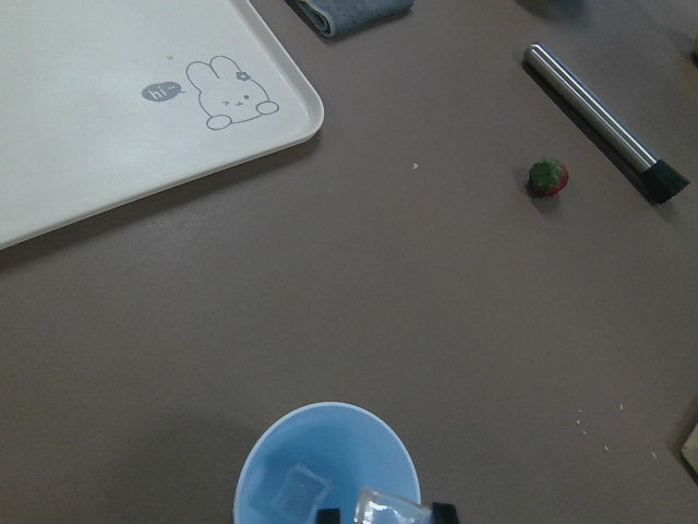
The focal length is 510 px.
What is the depth value of the point at (95, 389)?
A) 1.0 inches
B) 10.4 inches
C) 2.2 inches
D) 4.8 inches
Answer: B
Is it the case that the point at (628, 49) is closer to the camera than the point at (426, 64)?
A) No
B) Yes
Answer: A
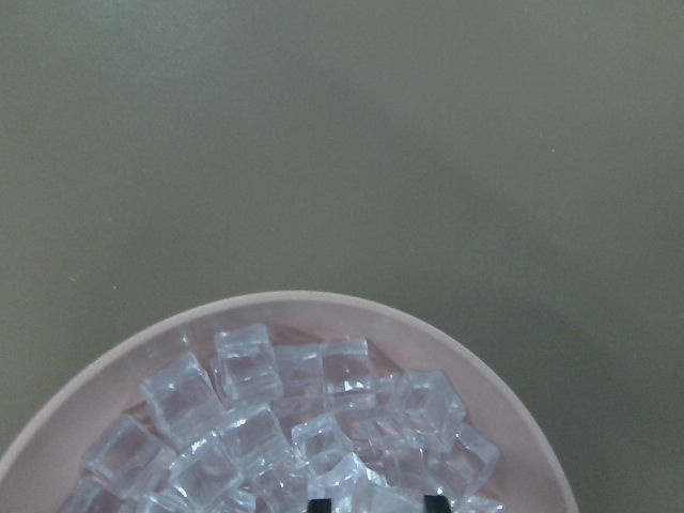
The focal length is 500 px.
What is the depth value of the point at (336, 342)?
A) 8.4 inches
B) 5.0 inches
C) 1.8 inches
D) 3.0 inches
Answer: A
Is it the case that the point at (496, 39) is closer to the camera than the point at (462, 332)?
A) Yes
B) No
Answer: B
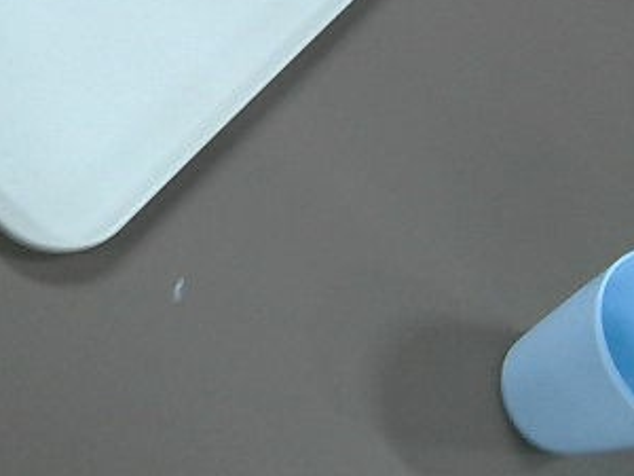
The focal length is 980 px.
What is the depth value of the point at (7, 102)?
A) 16.8 inches
B) 32.2 inches
C) 62.1 inches
D) 8.7 inches
Answer: A
